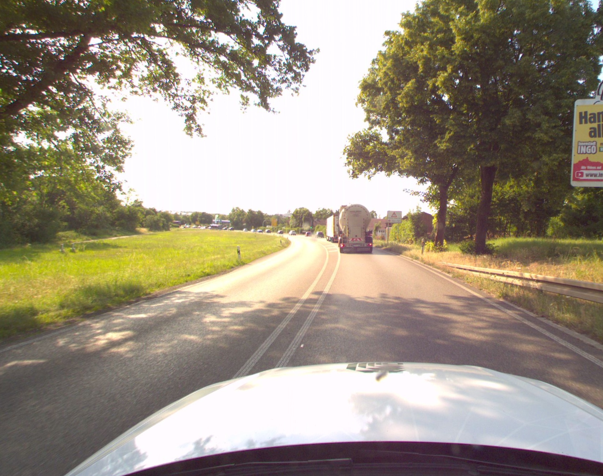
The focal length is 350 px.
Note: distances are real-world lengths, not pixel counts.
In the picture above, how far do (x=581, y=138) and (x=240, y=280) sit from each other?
1208cm

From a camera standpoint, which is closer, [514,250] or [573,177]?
[573,177]

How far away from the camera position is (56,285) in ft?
37.9

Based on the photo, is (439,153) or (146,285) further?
(439,153)

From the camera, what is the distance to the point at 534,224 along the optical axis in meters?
27.4

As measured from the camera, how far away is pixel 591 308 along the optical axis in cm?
513

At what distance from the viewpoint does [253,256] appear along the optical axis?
2365 centimetres

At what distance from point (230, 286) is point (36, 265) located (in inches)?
875

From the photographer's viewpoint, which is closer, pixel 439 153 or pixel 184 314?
pixel 184 314

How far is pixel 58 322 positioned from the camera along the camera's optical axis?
7.70 meters

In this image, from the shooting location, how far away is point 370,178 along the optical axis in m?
22.5

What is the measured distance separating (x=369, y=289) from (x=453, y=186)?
13270mm

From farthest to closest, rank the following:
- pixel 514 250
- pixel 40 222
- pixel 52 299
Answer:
1. pixel 40 222
2. pixel 514 250
3. pixel 52 299

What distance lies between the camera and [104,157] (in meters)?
13.3

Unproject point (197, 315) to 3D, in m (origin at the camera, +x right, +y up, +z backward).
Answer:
(-1.87, -1.46, -7.20)

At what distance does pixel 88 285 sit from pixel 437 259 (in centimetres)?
1324

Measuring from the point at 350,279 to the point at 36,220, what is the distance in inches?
2121

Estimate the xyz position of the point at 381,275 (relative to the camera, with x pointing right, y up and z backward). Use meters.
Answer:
(2.97, -1.34, -12.15)

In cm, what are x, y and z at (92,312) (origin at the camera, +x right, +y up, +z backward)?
(-433, -158, -859)

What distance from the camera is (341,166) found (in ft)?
60.9

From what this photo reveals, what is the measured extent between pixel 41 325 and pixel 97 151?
25.6 ft

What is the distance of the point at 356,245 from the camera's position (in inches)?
1008

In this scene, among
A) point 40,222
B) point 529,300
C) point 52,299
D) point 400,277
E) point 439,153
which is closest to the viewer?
point 529,300
